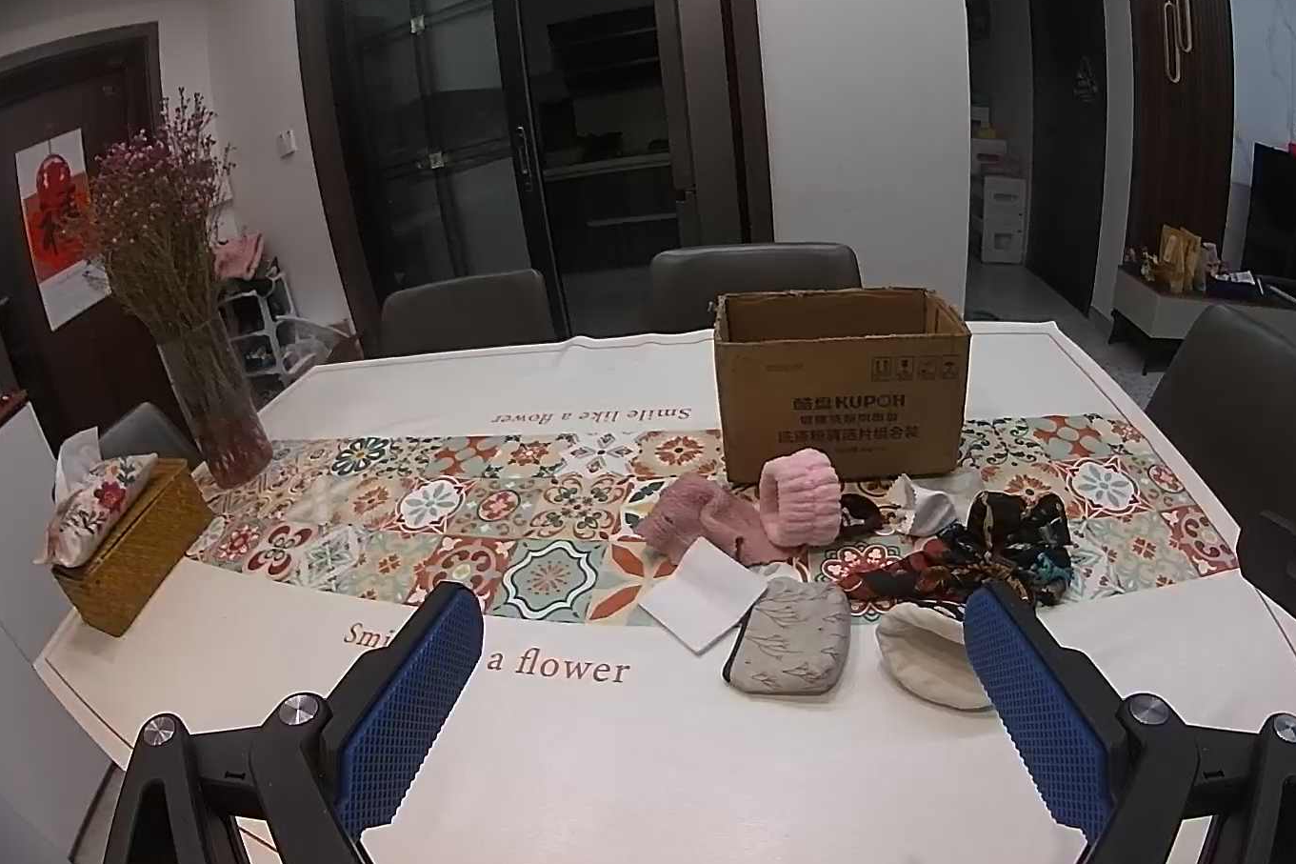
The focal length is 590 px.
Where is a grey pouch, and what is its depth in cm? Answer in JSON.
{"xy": [792, 650], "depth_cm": 39.0}
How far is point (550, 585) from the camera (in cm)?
48.5
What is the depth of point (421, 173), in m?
1.722
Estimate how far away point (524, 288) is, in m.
1.003
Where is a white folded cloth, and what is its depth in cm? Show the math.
Location: (702, 607)
Endpoints: (668, 631), (733, 561)
Size in pixels = sqrt((733 - 668)^2 + (631 - 561)^2) = 96 px
Actual size ≈ 7.8 cm
Distance = focal length * actual size / size in pixels = 590 * 7.8 / 96 = 47.9 cm
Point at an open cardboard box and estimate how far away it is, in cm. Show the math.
Location: (840, 383)
Endpoints: (717, 389), (967, 377)
Size in pixels = sqrt((967 - 717)^2 + (389 - 377)^2) = 250 px
Actual size ≈ 23.1 cm
Distance = focal length * actual size / size in pixels = 590 * 23.1 / 250 = 54.5 cm
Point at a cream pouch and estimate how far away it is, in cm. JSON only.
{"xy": [930, 664], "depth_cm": 35.7}
